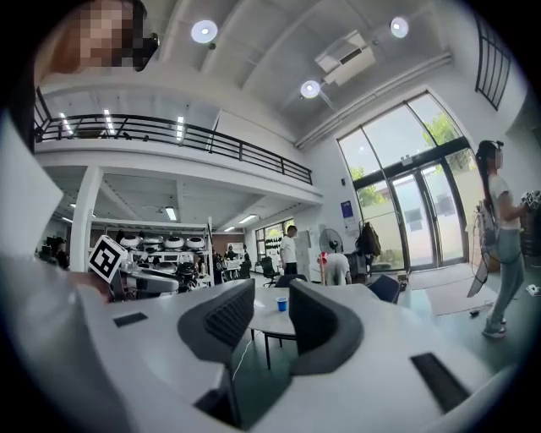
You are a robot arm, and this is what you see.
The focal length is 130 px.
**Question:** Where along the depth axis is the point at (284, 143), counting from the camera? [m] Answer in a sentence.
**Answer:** The distance from the camera to the point at (284, 143) is 4.13 meters.

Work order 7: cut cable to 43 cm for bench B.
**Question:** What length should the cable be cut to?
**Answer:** 43 cm

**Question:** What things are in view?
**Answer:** Gripper jaws, table, cup, people, fan, chairs, glass doors, railing, ceiling lights, black-and-white marker

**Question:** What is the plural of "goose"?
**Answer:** Geese

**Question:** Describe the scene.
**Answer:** A fisheye view shows a bright, high-ceilinged indoor space with a railed upper level and large glass doors. Dark gripper jaws sit at the bottom centre, in front of a small table. Several people are around the room, with equipment and chairs in the background.

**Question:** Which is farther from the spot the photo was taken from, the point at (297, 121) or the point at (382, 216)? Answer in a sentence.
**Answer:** Of the two, the point at (297, 121) and the point at (382, 216), the farther is the point at (297, 121).

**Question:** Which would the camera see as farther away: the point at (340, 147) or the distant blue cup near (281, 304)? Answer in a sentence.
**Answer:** Measured from the camera, the farther of the point at (340, 147) and the distant blue cup near (281, 304) is the point at (340, 147).

